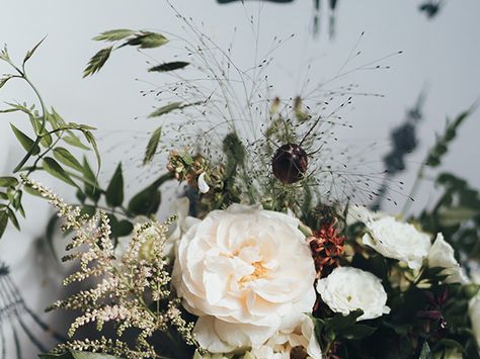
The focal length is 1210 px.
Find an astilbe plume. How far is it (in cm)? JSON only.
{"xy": [116, 284], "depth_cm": 76.7}
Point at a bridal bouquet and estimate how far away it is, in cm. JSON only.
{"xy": [265, 300], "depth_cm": 75.7}
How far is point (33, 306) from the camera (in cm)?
86.7
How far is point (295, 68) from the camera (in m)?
0.91
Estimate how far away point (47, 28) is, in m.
0.82
